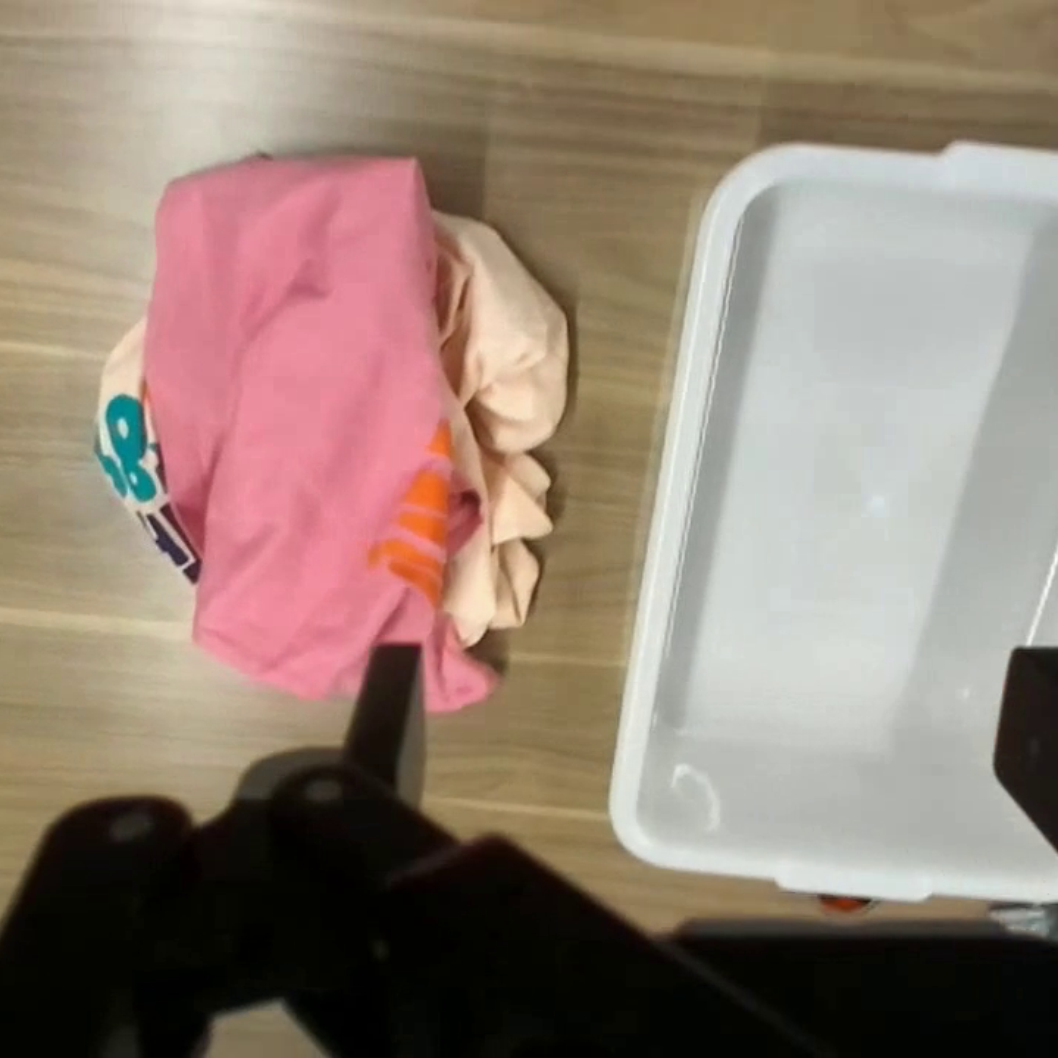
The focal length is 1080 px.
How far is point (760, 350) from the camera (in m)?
0.569
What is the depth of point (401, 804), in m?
0.113
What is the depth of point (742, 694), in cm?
64.5
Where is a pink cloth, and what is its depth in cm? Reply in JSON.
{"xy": [290, 335], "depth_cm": 48.7}
